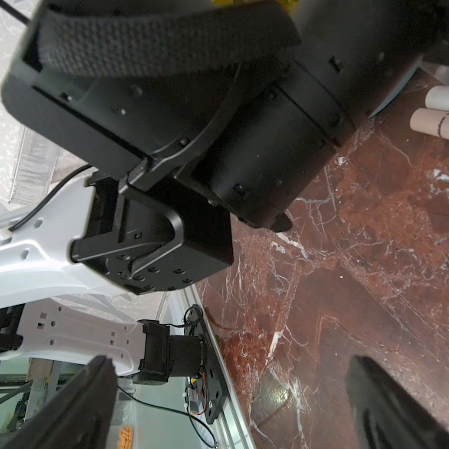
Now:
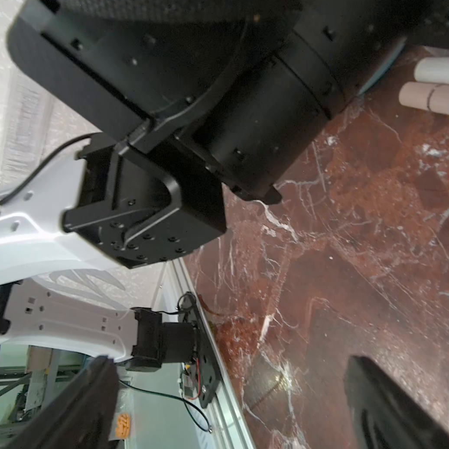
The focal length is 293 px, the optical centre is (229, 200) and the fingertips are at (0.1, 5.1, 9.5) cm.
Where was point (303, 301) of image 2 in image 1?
[313, 319]
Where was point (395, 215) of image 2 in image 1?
[406, 237]
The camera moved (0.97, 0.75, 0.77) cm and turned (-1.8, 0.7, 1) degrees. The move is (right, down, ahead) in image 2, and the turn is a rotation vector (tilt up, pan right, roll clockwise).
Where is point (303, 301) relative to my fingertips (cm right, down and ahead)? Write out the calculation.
Same point in image 1: (313, 319)
Lens distortion: small
Without the rotation = (313, 319) rotated by (1.8, -0.7, -1) degrees = (310, 307)
Disparity in x = 310 − 303 = 7 px, too small to triangulate
Estimated depth ≈ 32.7 cm
Right of the camera ≈ 8.2 cm
Down from the camera ≈ 10.5 cm
From the fingertips = (right, down, depth) − fingertips = (8.2, 10.5, 32.7) − (0.1, 5.1, 9.5) = (8.1, 5.4, 23.2) cm
If I closed now, would that point be between the fingertips? no
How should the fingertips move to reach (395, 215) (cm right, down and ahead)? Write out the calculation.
Same point in image 1: (406, 237)
Lens distortion: small
Without the rotation = (406, 237) rotated by (1.8, -0.7, -1) degrees = (401, 224)
Disparity in y = 224 − 215 = 9 px, too small to triangulate
Estimated depth ≈ 25.0 cm
Right of the camera = (x − centre x) × depth / focal length = (395 − 229) × 25.0 / 293 = 14.2 cm
Down from the camera = (y − centre y) × depth / focal length = (215 − 200) × 25.0 / 293 = 1.3 cm
From the fingertips = (right, down, depth) − fingertips = (14.2, 1.3, 25.0) − (0.1, 5.1, 9.5) = (14.1, -3.8, 15.5) cm
If I closed now, would that point be between the fingertips? no
